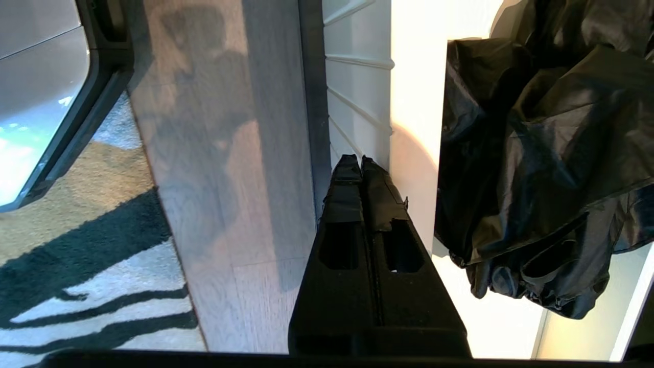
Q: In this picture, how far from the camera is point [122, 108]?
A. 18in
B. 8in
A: A
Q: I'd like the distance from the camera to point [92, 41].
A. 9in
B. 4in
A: A
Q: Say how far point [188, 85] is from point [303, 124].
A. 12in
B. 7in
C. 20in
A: B
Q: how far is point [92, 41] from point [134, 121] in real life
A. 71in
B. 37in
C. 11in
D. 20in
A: C
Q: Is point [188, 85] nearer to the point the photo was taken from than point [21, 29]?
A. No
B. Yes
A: A
